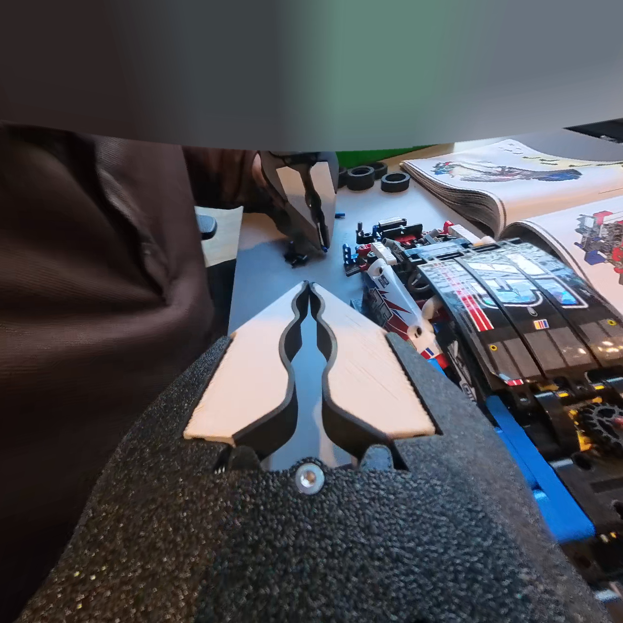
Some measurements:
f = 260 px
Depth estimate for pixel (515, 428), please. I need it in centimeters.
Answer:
The depth is 11.3 cm.
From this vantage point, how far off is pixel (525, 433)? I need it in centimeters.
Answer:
The depth is 11.1 cm.
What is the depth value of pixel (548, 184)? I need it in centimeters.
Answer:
Maybe 27.1 cm.
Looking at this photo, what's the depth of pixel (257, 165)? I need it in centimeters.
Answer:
It's roughly 35.0 cm from the lens.
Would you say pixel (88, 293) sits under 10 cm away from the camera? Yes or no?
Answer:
No.
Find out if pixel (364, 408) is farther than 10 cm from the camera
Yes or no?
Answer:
No.
